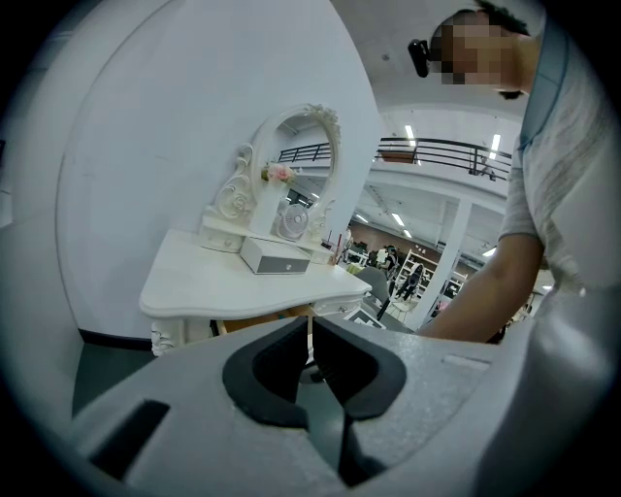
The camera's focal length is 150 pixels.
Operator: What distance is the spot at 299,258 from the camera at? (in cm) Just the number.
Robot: 56.0
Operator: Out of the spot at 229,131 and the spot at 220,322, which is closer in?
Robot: spot at 220,322
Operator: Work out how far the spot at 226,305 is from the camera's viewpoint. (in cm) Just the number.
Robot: 26.7
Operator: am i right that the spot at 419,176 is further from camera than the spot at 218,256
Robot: Yes
